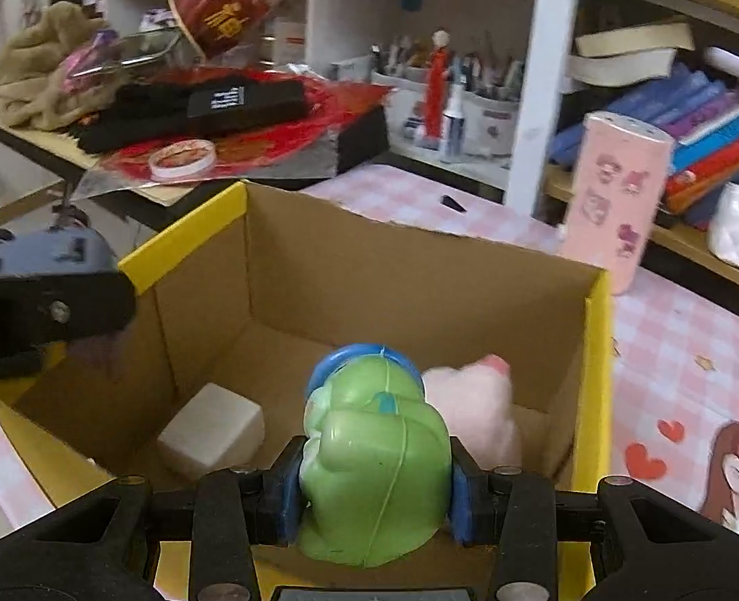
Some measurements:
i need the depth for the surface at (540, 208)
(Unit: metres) 0.589 m
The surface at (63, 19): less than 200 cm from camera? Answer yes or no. yes
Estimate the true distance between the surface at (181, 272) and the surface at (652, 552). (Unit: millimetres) 274 mm
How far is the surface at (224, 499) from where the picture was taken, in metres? 0.081 m
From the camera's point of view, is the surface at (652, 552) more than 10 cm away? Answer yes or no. no
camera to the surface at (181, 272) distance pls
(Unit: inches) 11.1 in
